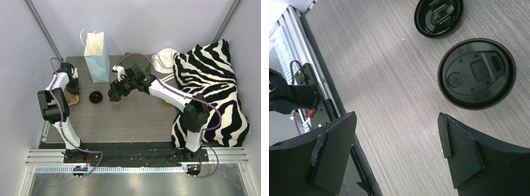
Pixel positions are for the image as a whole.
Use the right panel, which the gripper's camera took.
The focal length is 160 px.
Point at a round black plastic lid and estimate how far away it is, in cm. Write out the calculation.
Position in the image: (477, 73)
Edge pixels: (476, 39), (476, 109)
Size in pixels = 109 - 39 = 70 px
True size ≈ 8.3 cm
Distance = focal length × true size / size in pixels = 160 × 8.3 / 70 = 19.0 cm
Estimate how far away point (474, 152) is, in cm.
8.2
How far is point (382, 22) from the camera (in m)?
0.359
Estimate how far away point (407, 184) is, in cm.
33.1
